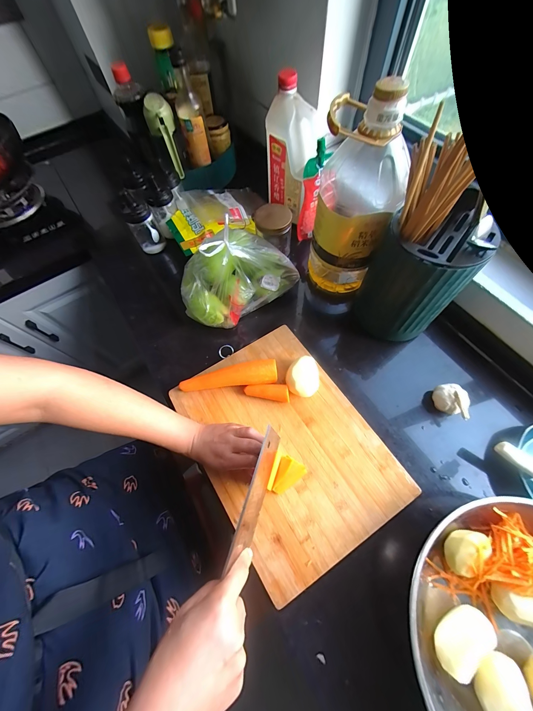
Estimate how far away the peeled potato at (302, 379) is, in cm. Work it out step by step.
Opposite edges: (304, 355), (304, 397)
Real size ≈ 7.7 cm
Size in the image = 397 - 355 = 42 px
Focal length ≈ 260 px
Distance from the camera = focal length * real size / size in the image = 260 * 7.7 / 42 = 47.7 cm
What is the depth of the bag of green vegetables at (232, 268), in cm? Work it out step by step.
Opposite edges: (191, 318), (268, 242)
Real size ≈ 21.6 cm
Size in the image = sqrt((268 - 191)^2 + (318 - 242)^2) = 108 px
Distance from the camera = focal length * real size / size in the image = 260 * 21.6 / 108 = 52.0 cm
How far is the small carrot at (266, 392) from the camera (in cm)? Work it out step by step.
Opposite edges: (244, 393), (289, 393)
Real size ≈ 8.1 cm
Size in the image = 289 - 244 = 45 px
Distance from the camera = focal length * real size / size in the image = 260 * 8.1 / 45 = 46.8 cm
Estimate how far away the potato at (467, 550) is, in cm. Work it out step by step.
Opposite edges: (467, 529), (467, 577)
Real size ≈ 6.9 cm
Size in the image = 577 - 529 = 48 px
Distance from the camera = focal length * real size / size in the image = 260 * 6.9 / 48 = 37.4 cm
